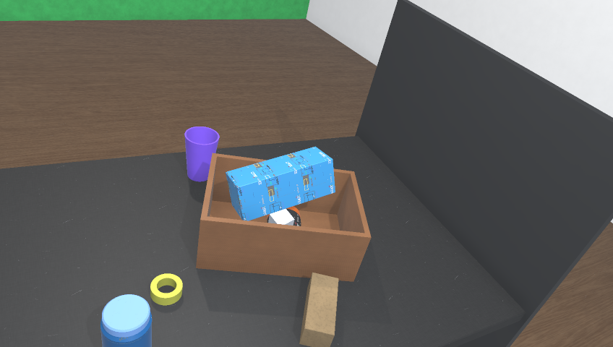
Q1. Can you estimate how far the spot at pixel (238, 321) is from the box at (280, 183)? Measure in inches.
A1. 9.6 inches

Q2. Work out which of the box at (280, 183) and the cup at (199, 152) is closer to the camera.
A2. the box

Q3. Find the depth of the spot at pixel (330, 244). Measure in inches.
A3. 31.9 inches

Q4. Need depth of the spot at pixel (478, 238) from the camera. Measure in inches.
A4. 38.9 inches

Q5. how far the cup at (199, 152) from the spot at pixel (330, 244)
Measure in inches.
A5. 14.0 inches

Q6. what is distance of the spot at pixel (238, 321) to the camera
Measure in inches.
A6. 29.6 inches

